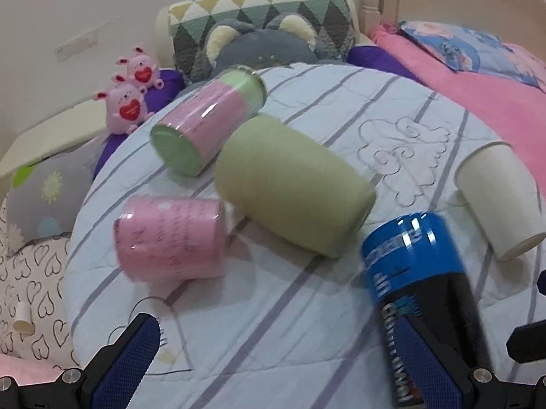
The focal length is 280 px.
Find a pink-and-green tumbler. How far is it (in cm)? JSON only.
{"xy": [208, 126], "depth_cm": 24.9}
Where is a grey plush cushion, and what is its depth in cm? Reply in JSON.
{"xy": [263, 46], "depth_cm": 74.7}
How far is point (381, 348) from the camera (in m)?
0.170
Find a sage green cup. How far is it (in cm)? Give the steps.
Location: (290, 185)
Edge pixels: (225, 142), (359, 229)
Apparent size = √((359 - 225)² + (229 - 142)²) = 160 px
Physical size ≈ 11.0 cm
Depth = focal length · physical size / apparent size = 280 · 11.0 / 160 = 19.2 cm
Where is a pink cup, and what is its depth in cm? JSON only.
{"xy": [169, 238], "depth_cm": 17.1}
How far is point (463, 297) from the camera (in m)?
0.128
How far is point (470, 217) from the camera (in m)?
0.221
